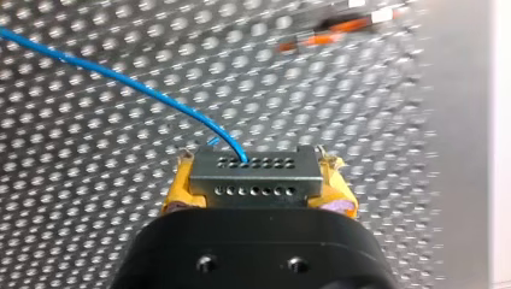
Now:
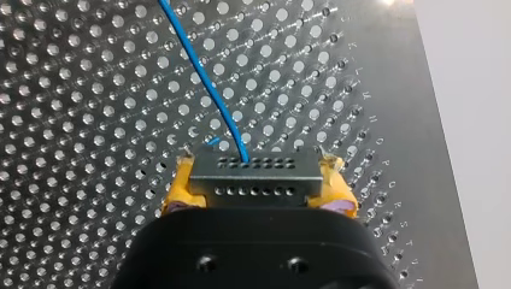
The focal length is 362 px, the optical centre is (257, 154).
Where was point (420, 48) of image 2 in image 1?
[486, 97]
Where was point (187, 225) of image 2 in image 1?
on the gripper
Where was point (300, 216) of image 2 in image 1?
on the gripper
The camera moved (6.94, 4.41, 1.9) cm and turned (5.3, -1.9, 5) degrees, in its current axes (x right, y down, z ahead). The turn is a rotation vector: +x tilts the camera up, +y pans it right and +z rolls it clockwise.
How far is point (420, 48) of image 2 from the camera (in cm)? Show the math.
In image 1: (486, 97)
Lens distortion: small
Without the rotation = (486, 97) rotated by (-5.3, 1.9, -5) degrees = (496, 110)
Parallax in x = 496 - 420 = 76 px
Pixels from centre = 496 - 257 = 239 px
Depth = (focal length * move right - pixels from centre * move ahead) / parallax = (362 * 6.94 - 239 * 1.9) / 76 = (2512.28 - 454.1) / 76 = 2058.18 / 76 = 27.1 cm
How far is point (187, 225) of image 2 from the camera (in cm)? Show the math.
In image 1: it moves with the camera, so can't triangulate
Depth by eye: about 8.7 cm
